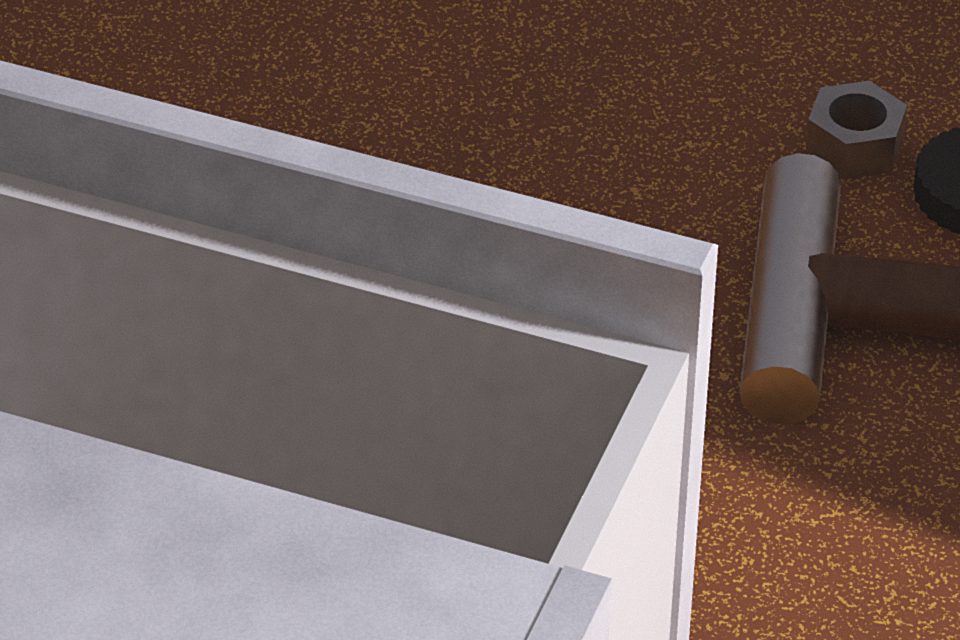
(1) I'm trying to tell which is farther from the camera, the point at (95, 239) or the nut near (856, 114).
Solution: The nut near (856, 114).
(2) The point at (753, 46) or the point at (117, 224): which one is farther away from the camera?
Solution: The point at (753, 46).
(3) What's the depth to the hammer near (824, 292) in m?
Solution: About 1.49 m.
